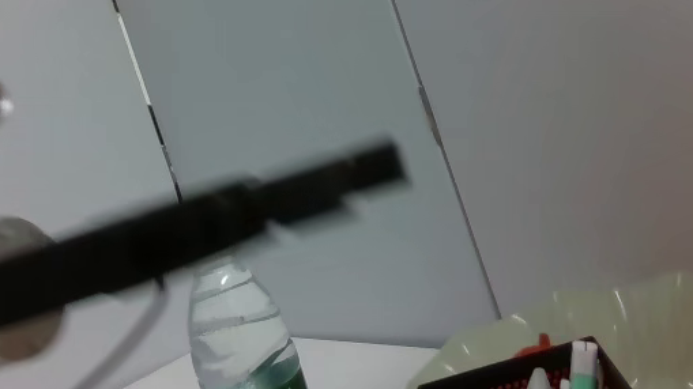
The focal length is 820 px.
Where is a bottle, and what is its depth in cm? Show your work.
Pixel: (240, 346)
Opposite edges: (192, 362), (289, 333)
Span in the image = sqrt((289 - 192)**2 + (362 - 333)**2) = 101 px
Actual span ~ 5.9 cm
Distance = focal length * actual span / span in the image = 820 * 5.9 / 101 = 47.9 cm
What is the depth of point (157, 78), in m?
0.914
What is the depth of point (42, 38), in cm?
88.7
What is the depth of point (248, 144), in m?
0.817
